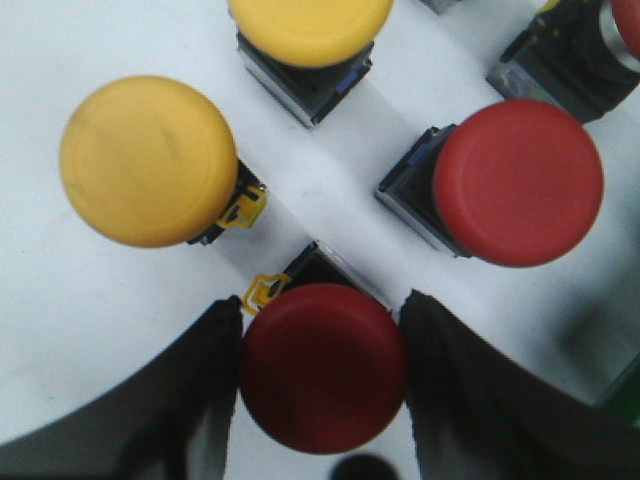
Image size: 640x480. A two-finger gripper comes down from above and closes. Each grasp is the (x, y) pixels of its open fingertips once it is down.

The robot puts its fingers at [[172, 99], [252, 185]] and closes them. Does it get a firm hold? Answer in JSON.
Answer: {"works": false, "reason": "too_narrow"}

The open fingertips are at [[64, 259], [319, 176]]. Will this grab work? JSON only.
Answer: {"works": true}

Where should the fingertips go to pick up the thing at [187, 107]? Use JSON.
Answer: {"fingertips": [[139, 277], [215, 68]]}

